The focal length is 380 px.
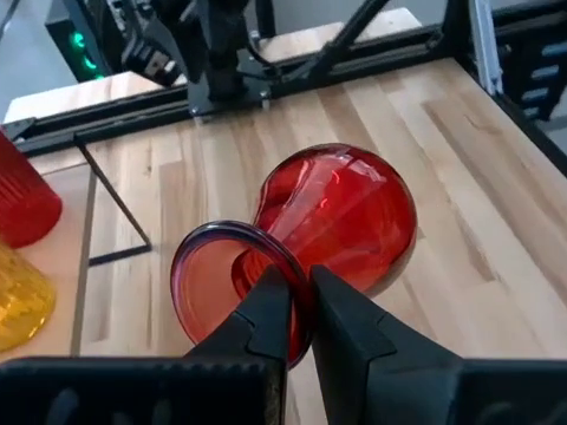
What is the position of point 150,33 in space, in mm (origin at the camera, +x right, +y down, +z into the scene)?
(-125, -167, 352)

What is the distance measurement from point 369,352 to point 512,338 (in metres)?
0.362

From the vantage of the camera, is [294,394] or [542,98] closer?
[294,394]

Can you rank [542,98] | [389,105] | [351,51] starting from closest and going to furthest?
[389,105], [351,51], [542,98]

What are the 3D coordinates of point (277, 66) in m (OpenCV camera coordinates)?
(-0.011, -0.233, 0.613)

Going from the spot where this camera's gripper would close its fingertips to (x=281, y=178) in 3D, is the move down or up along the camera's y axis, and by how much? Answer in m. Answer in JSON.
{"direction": "up", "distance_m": 0.032}

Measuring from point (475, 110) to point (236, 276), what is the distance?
541 millimetres

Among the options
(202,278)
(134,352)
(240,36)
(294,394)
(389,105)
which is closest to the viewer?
(202,278)

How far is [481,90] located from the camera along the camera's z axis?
1.870ft

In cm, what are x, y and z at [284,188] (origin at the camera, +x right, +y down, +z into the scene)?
(0.0, -0.8, 13.3)

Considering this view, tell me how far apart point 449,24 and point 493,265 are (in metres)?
0.389

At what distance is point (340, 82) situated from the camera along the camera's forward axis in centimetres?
61.7

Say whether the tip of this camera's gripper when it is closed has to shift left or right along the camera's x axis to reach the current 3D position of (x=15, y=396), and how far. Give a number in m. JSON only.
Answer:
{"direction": "left", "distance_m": 0.030}

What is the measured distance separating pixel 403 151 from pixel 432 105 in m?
0.106

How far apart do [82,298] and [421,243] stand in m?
0.334

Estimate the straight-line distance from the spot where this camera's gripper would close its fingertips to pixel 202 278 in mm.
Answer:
29

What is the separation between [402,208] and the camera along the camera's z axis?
0.142m

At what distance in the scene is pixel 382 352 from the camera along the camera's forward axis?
61 mm

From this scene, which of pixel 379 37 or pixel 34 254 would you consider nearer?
pixel 34 254

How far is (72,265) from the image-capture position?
27.7 cm

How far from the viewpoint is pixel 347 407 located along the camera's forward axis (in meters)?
0.069

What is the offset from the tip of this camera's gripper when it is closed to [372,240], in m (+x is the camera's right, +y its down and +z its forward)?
(0.024, -0.011, 0.021)

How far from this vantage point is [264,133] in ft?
1.853

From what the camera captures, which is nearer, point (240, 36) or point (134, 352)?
point (134, 352)

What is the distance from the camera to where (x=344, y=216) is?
126mm

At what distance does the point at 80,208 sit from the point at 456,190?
0.404 metres

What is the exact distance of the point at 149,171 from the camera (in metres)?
0.544
